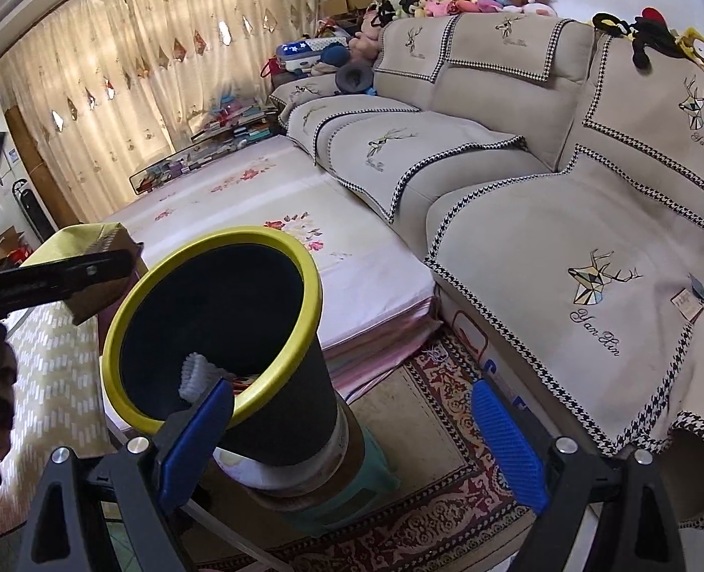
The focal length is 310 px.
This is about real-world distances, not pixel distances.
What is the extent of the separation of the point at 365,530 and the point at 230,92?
302.1 cm

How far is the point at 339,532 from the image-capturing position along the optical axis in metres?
0.60

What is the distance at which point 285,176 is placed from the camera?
5.188ft

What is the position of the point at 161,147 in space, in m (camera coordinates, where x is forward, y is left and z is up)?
(2.241, 1.731, 1.283)

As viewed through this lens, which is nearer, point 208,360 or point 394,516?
point 208,360

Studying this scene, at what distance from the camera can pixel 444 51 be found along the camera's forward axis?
113.8 cm

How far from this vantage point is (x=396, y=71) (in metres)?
1.47

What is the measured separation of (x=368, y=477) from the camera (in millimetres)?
490

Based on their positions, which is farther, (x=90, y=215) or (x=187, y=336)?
(x=90, y=215)

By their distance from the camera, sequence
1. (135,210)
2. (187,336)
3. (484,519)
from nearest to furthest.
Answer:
1. (187,336)
2. (484,519)
3. (135,210)

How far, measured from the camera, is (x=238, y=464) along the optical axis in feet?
1.25

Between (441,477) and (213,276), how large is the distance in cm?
71.6

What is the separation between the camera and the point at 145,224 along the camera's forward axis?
5.238 feet

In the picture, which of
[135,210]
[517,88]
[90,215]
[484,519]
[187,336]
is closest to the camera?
[187,336]

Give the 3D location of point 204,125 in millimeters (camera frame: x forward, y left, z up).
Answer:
(2238, 1286, 1422)

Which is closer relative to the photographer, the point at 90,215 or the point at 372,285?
the point at 372,285

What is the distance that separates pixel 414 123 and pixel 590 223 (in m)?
0.76

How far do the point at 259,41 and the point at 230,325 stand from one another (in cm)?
271.4

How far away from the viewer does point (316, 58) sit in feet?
5.62

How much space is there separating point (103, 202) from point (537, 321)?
3.24m

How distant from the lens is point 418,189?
791 mm

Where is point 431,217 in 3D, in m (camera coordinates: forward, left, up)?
(0.753, -0.199, 0.173)

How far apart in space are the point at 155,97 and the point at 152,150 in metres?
0.51
